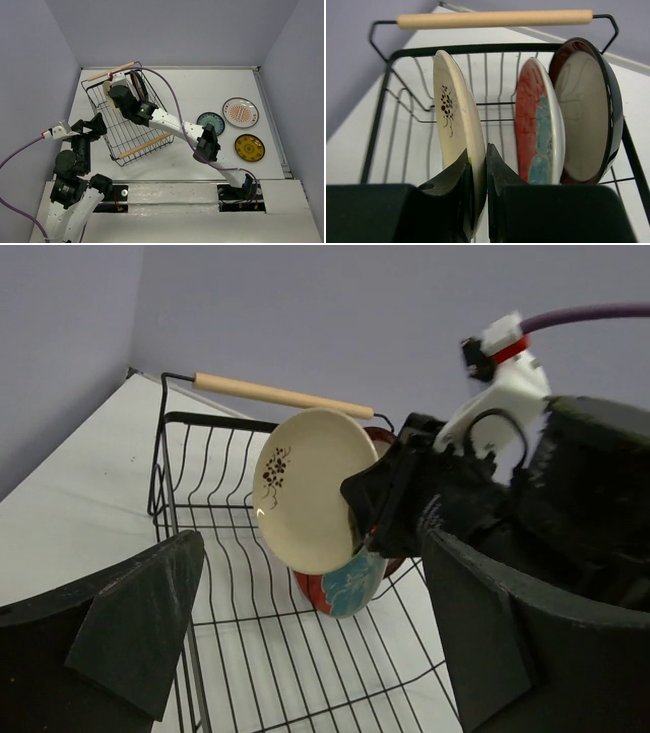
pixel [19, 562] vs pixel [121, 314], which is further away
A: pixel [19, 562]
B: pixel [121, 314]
B

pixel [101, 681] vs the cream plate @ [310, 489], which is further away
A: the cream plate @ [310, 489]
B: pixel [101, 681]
A

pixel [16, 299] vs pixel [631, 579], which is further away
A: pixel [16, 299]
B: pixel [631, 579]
A

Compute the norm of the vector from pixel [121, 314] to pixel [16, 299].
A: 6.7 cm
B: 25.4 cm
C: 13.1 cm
B

